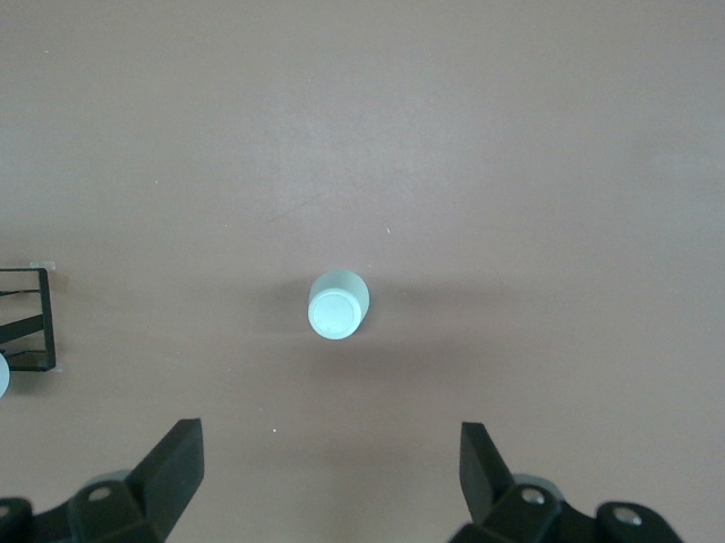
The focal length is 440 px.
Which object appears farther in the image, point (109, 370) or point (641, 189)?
point (109, 370)

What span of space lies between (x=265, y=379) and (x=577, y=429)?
0.410m

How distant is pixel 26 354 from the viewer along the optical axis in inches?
21.66

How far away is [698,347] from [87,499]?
0.665 metres

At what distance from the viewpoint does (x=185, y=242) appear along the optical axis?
0.538 metres

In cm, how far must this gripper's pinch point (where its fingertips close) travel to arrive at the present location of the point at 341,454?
44.9

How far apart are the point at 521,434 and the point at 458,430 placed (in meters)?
0.084

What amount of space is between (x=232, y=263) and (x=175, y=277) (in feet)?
0.248

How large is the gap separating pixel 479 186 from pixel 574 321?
0.688 feet

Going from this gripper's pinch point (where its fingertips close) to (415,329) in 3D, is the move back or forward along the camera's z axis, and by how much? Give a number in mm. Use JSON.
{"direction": "forward", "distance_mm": 388}

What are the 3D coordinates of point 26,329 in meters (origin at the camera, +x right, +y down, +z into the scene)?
(-0.398, 0.067, 0.510)

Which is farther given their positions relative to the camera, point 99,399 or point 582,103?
point 99,399

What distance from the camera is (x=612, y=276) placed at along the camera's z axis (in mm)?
541

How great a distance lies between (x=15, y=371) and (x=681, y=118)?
88.4 cm

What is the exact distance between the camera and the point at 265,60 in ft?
1.670

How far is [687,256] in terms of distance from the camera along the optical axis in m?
0.537

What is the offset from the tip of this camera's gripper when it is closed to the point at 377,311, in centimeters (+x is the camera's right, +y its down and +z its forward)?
(2.6, -1.2, 38.5)

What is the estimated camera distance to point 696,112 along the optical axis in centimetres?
51.4

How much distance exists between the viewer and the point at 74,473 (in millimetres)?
581

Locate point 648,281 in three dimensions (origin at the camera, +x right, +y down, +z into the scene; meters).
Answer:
(0.353, 0.010, 0.541)

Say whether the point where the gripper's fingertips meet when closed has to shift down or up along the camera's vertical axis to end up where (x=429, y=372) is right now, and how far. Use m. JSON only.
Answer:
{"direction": "down", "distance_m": 0.067}

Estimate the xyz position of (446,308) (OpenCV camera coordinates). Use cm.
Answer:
(10.2, 4.4, 54.8)

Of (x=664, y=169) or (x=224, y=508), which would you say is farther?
(x=224, y=508)

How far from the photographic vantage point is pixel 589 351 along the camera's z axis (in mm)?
554

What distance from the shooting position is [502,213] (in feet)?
1.743
